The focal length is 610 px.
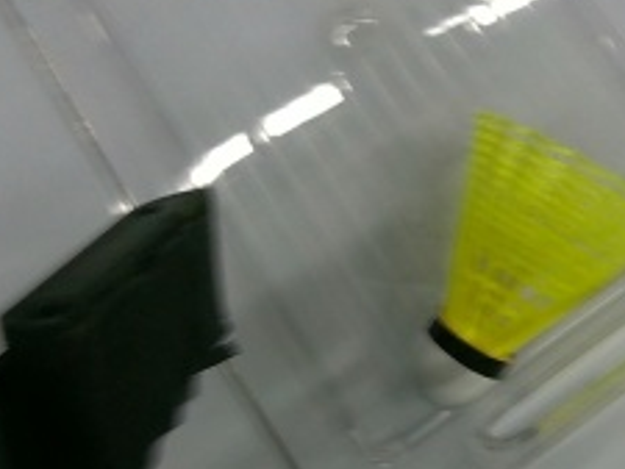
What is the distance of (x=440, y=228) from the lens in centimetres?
19.7

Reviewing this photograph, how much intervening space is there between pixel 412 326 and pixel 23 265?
0.417 feet

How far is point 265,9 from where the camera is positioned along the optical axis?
21.4 centimetres

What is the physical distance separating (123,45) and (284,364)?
12.3cm

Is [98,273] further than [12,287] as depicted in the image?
No

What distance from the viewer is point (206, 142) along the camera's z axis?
8.30 inches

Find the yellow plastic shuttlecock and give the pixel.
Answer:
(529, 251)

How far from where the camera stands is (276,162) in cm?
20.7

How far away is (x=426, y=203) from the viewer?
19.8cm

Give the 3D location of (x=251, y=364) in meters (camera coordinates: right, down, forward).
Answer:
(-0.018, 0.041, 0.199)

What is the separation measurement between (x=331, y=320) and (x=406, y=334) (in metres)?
0.025

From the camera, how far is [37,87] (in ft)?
0.725

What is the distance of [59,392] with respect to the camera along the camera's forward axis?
7.1cm

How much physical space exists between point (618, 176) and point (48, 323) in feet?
0.594

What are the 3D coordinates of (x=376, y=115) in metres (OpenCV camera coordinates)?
(0.022, -0.041, 0.204)

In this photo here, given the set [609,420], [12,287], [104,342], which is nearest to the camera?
[104,342]

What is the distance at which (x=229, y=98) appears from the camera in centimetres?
21.2

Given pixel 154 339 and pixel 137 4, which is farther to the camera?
pixel 137 4
